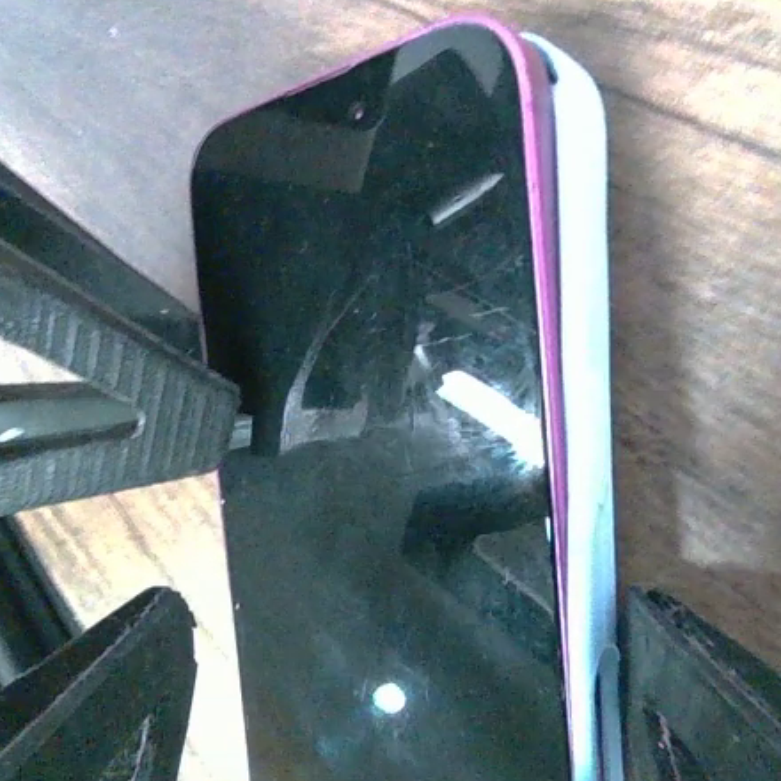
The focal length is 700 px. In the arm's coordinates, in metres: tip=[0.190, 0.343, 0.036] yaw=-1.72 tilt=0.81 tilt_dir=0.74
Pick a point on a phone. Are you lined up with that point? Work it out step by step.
Phone: pixel (400, 217)
Where the gripper would land, going straight down: (435, 619)
Gap right in the picture: about -0.002 m
Gap up in the picture: about 0.058 m
Picture right, in the arm's axes = (cos(yaw), sin(yaw)) = (cos(-1.72), sin(-1.72)) = (-0.149, -0.989)
Picture up, in the arm's axes = (-sin(yaw), cos(yaw)) = (0.989, -0.149)
Move = gap right * picture right + gap up * picture up = -0.002 * (-0.149, -0.989) + 0.058 * (0.989, -0.149) = (0.058, -0.007) m
Goal = tip + move = (0.190, 0.343) + (0.058, -0.007) = (0.248, 0.336) m
Length of the move = sqrt(0.058^2 + (-0.007)^2) = 0.058 m
Lined up (within 0.02 m)? 0.058 >= 0.02, so no
